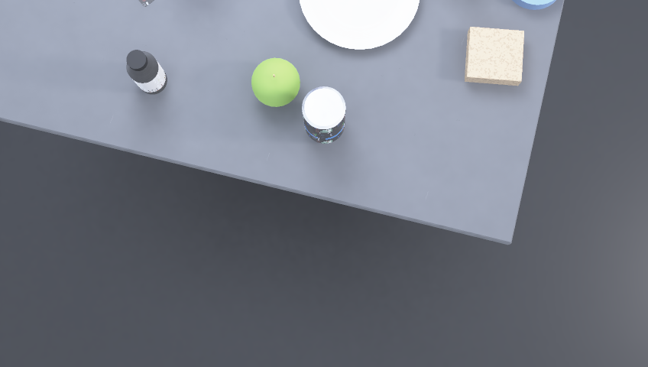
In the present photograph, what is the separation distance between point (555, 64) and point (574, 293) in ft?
1.961

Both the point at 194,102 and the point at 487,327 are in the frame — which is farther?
the point at 487,327

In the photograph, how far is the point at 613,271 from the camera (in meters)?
2.252

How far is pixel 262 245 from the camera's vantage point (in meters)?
2.272

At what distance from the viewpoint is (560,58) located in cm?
233.3

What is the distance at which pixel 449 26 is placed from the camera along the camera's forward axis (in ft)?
4.820

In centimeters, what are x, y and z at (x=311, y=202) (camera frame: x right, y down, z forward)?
(-3.3, 5.0, 228.6)

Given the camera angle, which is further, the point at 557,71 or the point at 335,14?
the point at 557,71

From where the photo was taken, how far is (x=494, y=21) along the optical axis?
146.9 cm

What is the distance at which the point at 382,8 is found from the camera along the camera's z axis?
147.1 centimetres

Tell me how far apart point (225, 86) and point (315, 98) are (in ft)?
0.655

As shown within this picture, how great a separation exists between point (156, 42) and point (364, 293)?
3.309ft

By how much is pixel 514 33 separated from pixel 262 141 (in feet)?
1.461

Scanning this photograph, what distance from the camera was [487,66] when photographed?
1428 millimetres

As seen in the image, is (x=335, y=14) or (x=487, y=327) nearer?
(x=335, y=14)

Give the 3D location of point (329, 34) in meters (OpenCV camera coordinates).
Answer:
(0.009, -0.244, 1.456)

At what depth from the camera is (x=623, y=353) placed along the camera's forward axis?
222.2cm

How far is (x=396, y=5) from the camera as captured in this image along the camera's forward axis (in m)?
1.468

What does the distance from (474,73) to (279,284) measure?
1.003 m

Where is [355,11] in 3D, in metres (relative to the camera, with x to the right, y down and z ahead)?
(0.053, -0.285, 1.471)

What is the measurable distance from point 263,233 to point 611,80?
3.266 ft
